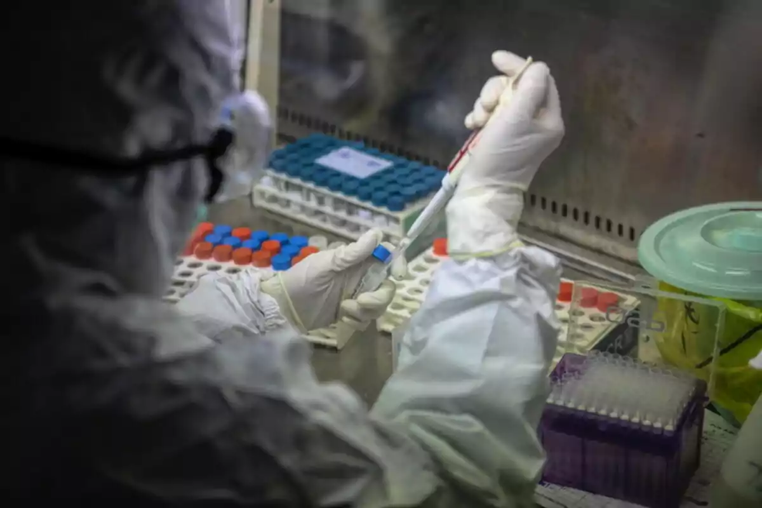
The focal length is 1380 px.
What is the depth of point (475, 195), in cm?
120.9
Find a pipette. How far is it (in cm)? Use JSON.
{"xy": [439, 198], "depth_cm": 127.8}
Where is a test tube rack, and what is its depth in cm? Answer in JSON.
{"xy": [567, 341], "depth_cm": 135.9}
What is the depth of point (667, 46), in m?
1.409
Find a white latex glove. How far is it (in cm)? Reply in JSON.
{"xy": [503, 156], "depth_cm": 121.1}
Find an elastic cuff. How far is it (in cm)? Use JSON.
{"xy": [282, 301], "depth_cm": 125.3}
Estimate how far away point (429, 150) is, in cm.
170.9
